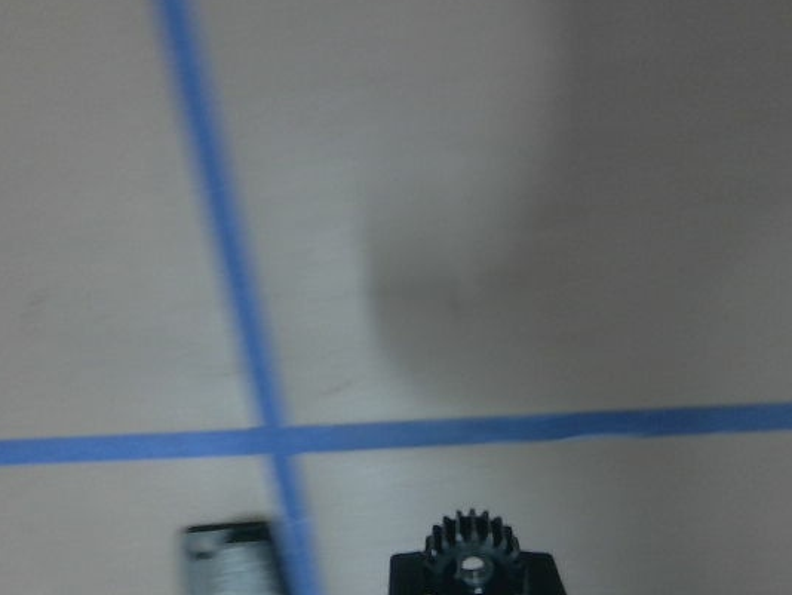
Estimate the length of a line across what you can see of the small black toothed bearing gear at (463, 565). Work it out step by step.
Real size ≈ 2.0 cm
Endpoints: (426, 570), (521, 559)
Apparent size = √((521 − 426)² + (570 − 559)²) = 96 px
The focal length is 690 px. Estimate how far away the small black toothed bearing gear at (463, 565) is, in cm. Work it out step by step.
Depth = focal length × real size / apparent size = 690 × 2.0 / 96 = 14.4 cm
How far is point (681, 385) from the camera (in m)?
0.219
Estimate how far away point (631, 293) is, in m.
0.211
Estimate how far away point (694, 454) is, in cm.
22.7
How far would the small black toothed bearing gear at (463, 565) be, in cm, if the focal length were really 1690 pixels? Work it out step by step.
Depth = focal length × real size / apparent size = 1690 × 2.0 / 96 = 35.2 cm
